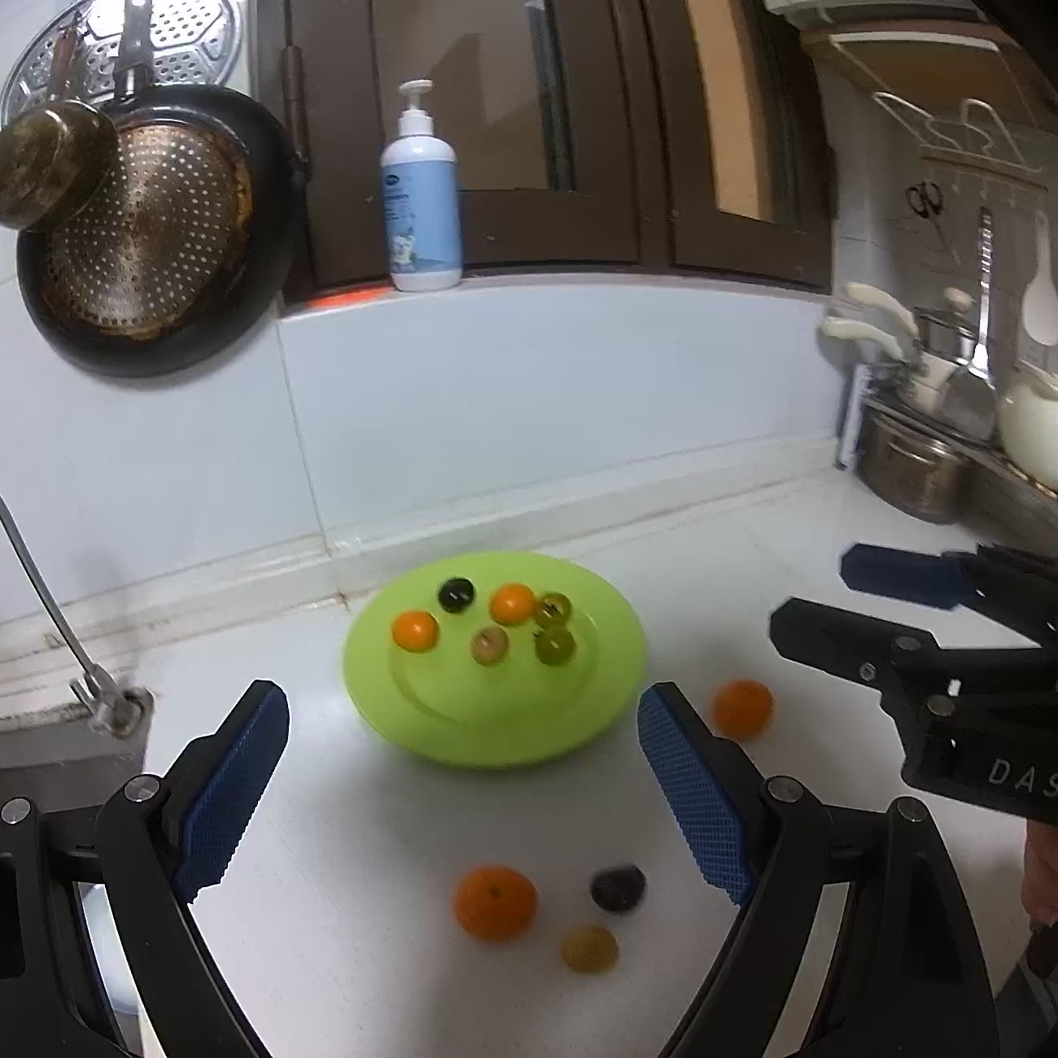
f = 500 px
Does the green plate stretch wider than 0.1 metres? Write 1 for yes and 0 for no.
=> 1
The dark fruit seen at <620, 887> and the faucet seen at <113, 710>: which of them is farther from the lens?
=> the faucet
